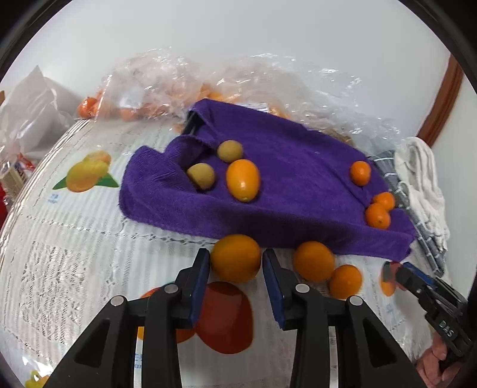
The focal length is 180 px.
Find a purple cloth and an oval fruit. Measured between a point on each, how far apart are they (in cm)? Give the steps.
Purple cloth: pixel (307, 198), depth: about 20.0 cm
Oval fruit: pixel (242, 175), depth: about 15.7 cm
Difference in the image plane: about 7.8 cm
Depth difference = 20.0 - 15.7 = 4.3 cm
Total distance = sqrt(difference in the image plane^2 + depth difference^2) = sqrt(7.8^2 + 4.3^2) = 8.9 cm
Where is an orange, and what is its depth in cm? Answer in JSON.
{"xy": [313, 260], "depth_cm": 12.7}
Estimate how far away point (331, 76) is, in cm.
24.7
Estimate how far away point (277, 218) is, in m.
0.128
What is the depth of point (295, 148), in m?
0.277
